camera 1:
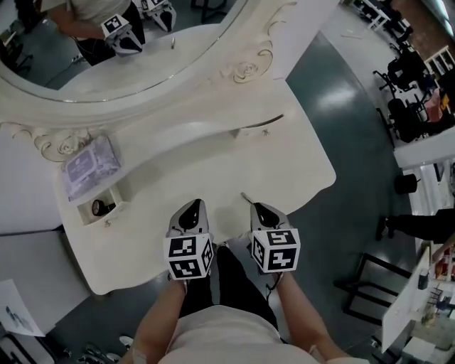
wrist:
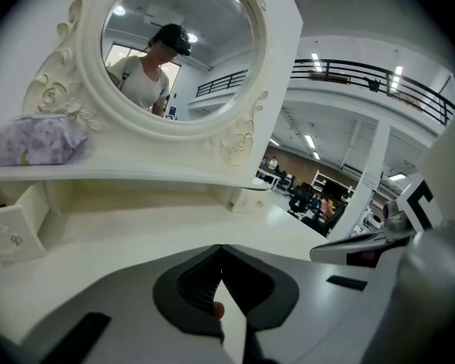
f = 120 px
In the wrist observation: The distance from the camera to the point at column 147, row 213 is 20.3cm.
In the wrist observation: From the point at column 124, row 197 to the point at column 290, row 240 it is 42.5cm.
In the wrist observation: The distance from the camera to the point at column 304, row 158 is 452.8cm.
